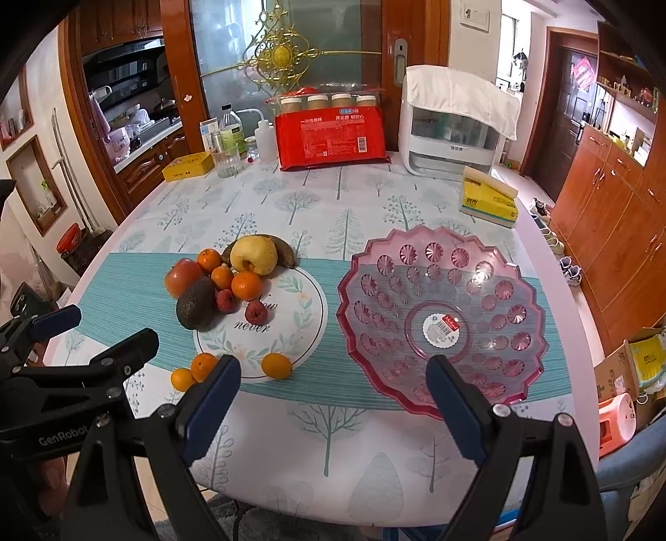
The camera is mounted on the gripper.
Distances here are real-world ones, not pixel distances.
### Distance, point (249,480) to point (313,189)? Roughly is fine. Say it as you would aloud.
Five hundred sixty millimetres

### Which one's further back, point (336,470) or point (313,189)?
Point (313,189)

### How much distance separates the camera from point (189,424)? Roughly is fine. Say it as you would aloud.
Sixty-six millimetres

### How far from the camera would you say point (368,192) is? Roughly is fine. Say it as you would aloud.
Five hundred thirty-eight millimetres

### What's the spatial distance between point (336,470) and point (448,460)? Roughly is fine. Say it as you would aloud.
One hundred twenty-seven millimetres

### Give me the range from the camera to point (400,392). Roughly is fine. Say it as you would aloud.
Two hundred twelve millimetres

